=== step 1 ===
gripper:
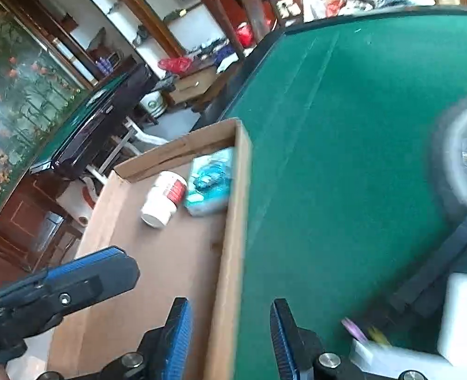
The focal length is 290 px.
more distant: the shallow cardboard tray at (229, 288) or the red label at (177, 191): The red label
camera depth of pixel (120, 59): 2.97 meters
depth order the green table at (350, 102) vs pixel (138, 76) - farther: Pixel (138, 76)
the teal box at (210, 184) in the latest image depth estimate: 0.29 meters
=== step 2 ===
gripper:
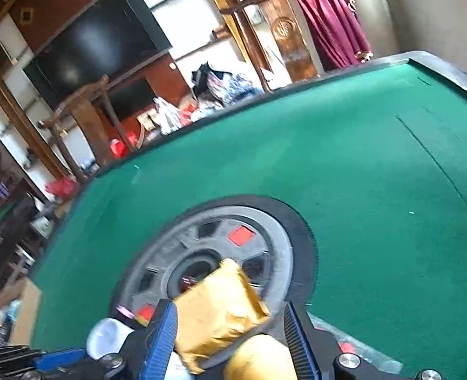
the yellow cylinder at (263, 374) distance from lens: 0.13 meters
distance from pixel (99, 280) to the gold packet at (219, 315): 0.23 meters
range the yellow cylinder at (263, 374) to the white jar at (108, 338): 0.09 meters
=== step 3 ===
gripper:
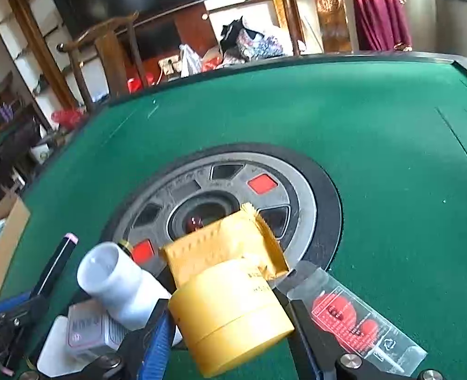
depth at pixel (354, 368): 0.07 meters
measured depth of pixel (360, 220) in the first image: 0.21 meters
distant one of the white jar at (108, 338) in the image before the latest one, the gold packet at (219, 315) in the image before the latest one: The gold packet
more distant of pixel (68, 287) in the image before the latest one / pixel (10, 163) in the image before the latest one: Pixel (10, 163) in the image before the latest one
